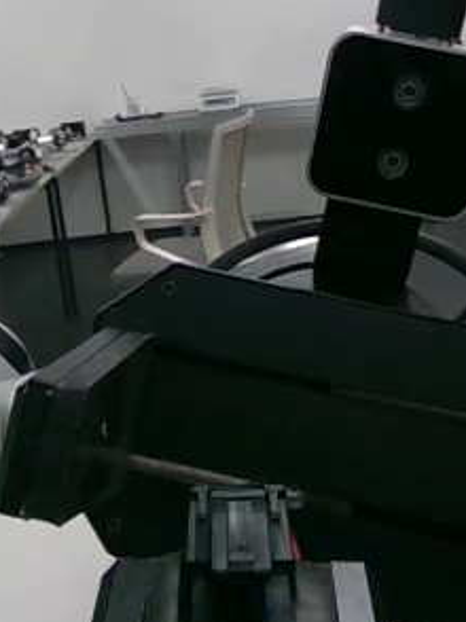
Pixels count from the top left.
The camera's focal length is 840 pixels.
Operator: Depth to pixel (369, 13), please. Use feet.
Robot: 15.2
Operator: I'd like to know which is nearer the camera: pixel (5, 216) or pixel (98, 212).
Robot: pixel (5, 216)
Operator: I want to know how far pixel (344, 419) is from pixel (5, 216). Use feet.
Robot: 9.4
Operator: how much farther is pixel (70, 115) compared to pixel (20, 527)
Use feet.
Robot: 12.7
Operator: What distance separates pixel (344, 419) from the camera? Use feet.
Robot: 0.6
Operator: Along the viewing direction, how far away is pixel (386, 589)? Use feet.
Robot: 0.6
